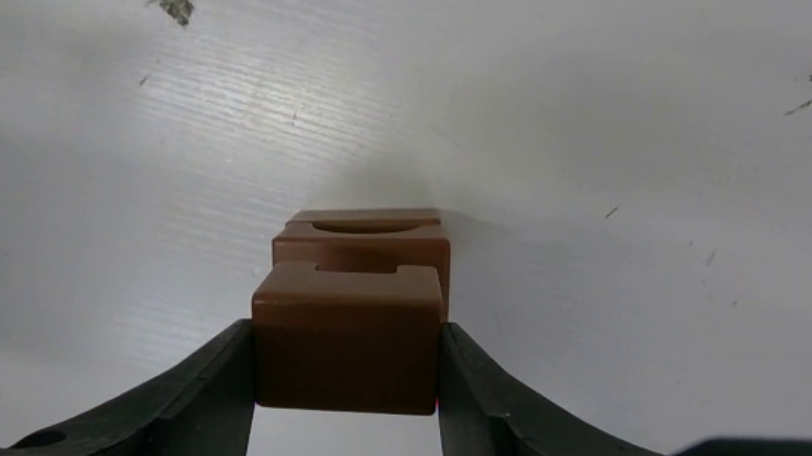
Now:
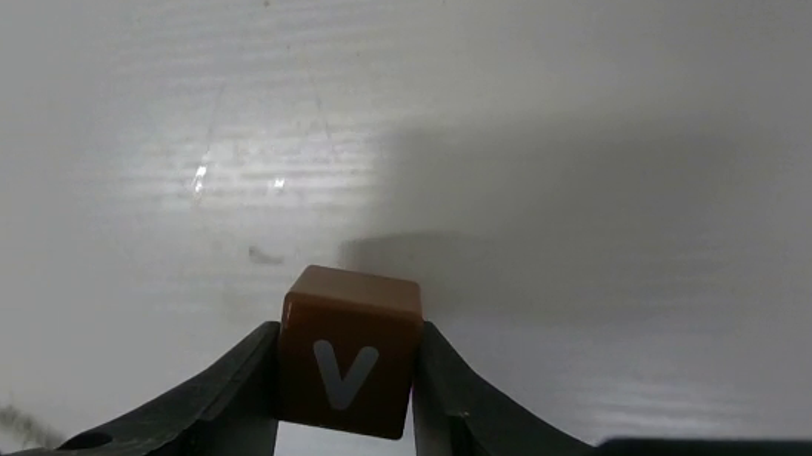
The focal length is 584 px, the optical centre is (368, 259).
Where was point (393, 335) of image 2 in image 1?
moved
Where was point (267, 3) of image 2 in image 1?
out of view
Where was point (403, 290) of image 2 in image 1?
moved
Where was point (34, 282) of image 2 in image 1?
out of view
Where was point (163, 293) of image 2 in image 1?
out of view
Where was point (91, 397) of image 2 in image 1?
out of view
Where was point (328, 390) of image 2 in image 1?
moved
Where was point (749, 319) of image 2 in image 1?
out of view
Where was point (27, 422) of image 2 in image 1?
out of view
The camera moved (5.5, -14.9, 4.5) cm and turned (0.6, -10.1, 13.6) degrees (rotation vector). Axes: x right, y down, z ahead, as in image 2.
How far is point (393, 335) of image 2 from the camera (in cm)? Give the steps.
Match in image 1: it moved, so can't triangulate
Estimated depth ≈ 12.6 cm
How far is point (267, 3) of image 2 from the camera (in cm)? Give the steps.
Match in image 1: out of view, so can't triangulate
Estimated depth ≈ 15.1 cm
